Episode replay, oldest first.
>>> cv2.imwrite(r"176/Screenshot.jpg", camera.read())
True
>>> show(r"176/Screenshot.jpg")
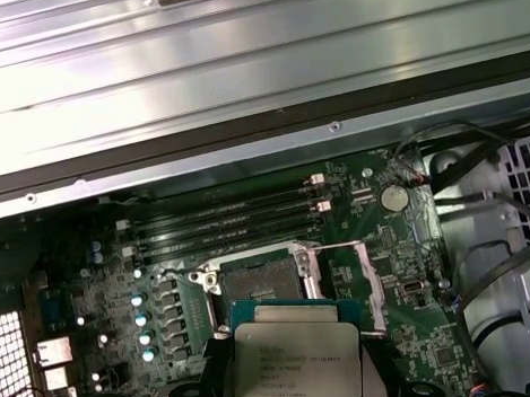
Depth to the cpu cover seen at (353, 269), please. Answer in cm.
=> 33.8 cm
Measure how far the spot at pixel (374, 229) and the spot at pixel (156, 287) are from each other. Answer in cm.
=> 17.1 cm
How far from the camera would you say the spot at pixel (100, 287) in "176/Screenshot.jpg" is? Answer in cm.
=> 34.3 cm
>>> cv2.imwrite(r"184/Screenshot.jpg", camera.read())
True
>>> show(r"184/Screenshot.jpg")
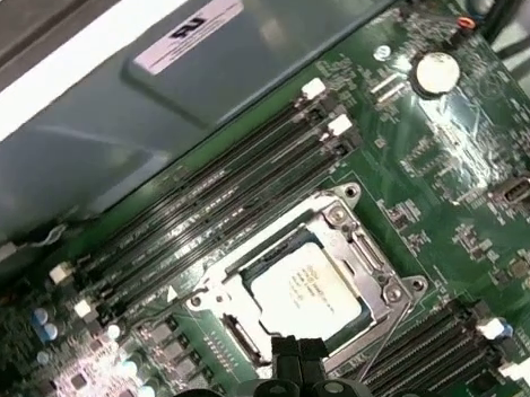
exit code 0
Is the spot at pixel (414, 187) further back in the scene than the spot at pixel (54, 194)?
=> yep
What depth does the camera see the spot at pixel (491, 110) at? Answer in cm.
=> 21.3 cm
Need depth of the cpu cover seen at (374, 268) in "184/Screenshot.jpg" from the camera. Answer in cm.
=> 21.4 cm
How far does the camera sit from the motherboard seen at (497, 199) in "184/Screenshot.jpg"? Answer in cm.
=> 21.3 cm
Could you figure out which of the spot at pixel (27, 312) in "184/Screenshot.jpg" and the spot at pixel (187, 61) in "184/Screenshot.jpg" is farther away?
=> the spot at pixel (27, 312) in "184/Screenshot.jpg"
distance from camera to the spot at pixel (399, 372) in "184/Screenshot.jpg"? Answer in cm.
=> 21.7 cm
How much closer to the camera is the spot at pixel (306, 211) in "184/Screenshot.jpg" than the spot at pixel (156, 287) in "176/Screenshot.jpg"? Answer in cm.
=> 12.4 cm
